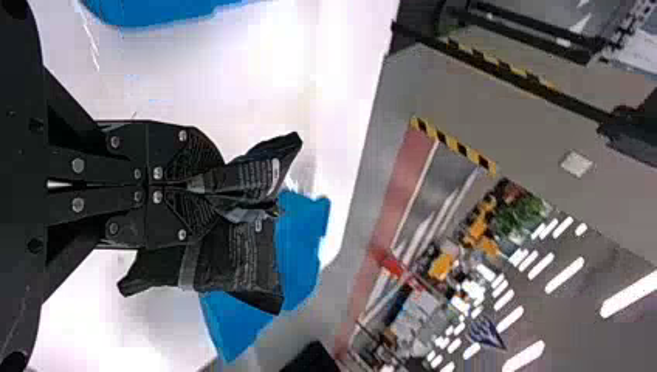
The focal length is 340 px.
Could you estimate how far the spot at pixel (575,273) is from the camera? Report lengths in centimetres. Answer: Depth: 572.4 centimetres.
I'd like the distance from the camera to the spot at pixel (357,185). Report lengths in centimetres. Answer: 282.3 centimetres, roughly.
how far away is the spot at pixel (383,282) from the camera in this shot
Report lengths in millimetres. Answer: About 6019 millimetres from the camera.
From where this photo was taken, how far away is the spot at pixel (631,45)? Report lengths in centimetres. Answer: That's 959.2 centimetres.
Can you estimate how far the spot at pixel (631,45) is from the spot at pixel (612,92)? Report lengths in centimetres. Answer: I'd say 1089.9 centimetres.
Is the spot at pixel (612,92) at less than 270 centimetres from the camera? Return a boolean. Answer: true
